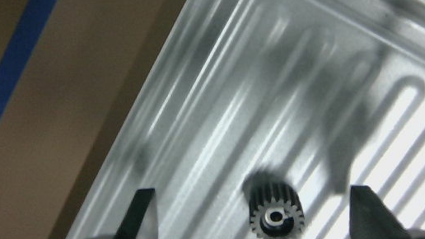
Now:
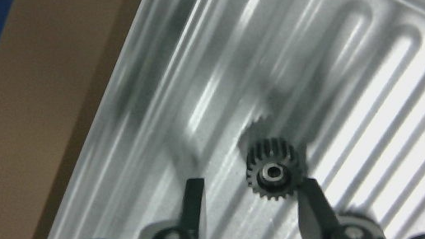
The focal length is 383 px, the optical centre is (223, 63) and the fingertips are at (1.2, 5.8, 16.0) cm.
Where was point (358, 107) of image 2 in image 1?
[364, 150]
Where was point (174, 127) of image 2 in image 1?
[185, 160]
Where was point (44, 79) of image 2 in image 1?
[65, 106]
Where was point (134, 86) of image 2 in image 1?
[151, 119]
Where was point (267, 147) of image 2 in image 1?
[268, 193]
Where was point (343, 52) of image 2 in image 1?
[351, 99]
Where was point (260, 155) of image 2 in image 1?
[262, 201]
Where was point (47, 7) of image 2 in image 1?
[73, 40]
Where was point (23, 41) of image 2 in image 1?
[47, 70]
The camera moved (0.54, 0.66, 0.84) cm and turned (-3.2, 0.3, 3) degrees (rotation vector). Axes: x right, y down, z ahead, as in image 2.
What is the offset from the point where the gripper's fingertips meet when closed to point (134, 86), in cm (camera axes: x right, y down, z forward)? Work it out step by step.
Same point in image 1: (151, 119)
Lens distortion: small
Corrected for the turn = (151, 119) rotated by (3.2, -0.3, -3) degrees = (152, 101)
Disparity in x = 152 - 134 = 18 px
Pixels from centre = 152 - 223 = -71 px
Depth = (focal length * move right - pixels from centre * move ahead) / disparity = (383 * 0.54 - (-71) * 0.84) / 18 = (206.82 - (-59.64)) / 18 = 266.46 / 18 = 14.8 cm
Right of the camera = (x - centre x) * depth / focal length = (134 - 223) * 14.8 / 383 = -3.4 cm
Down from the camera = (y - centre y) * depth / focal length = (86 - 63) * 14.8 / 383 = 0.9 cm
Offset = (right, down, depth) - fingertips = (-3.4, 0.9, 14.8) - (1.2, 5.8, 16.0) = (-4.6, -4.9, -1.2) cm
Between the fingers? no
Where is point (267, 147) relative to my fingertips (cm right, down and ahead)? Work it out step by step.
Same point in image 1: (268, 193)
Lens distortion: too large to triangulate
Depth ~ 14.8 cm
Right of the camera = (x - centre x) * depth / focal length = (267 - 223) * 14.8 / 383 = 1.7 cm
Down from the camera = (y - centre y) * depth / focal length = (147 - 63) * 14.8 / 383 = 3.2 cm
Offset = (right, down, depth) - fingertips = (1.7, 3.2, 14.8) - (1.2, 5.8, 16.0) = (0.5, -2.6, -1.2) cm
Between the fingers? no
